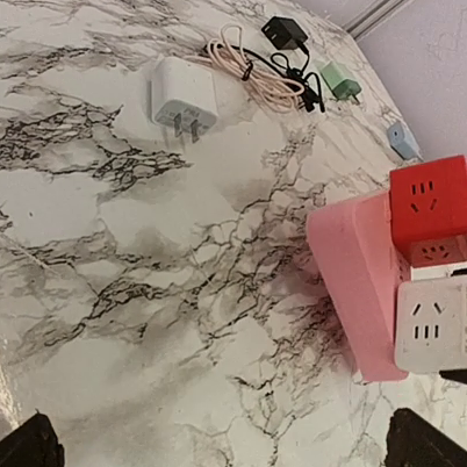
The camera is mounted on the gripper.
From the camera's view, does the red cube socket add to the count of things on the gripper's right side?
Yes
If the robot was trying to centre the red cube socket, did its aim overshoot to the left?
Yes
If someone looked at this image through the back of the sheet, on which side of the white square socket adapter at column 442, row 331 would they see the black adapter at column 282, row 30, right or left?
Right
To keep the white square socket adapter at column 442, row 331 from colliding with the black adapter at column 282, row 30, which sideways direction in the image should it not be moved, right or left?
Left
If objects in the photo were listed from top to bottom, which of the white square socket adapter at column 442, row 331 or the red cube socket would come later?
The white square socket adapter
